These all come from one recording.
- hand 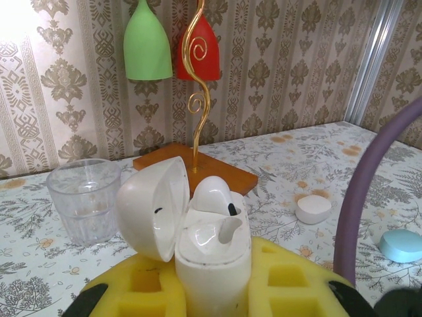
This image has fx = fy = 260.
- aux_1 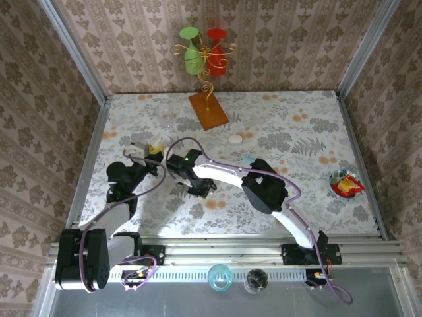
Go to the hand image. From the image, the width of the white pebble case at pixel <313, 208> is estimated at 5 cm.
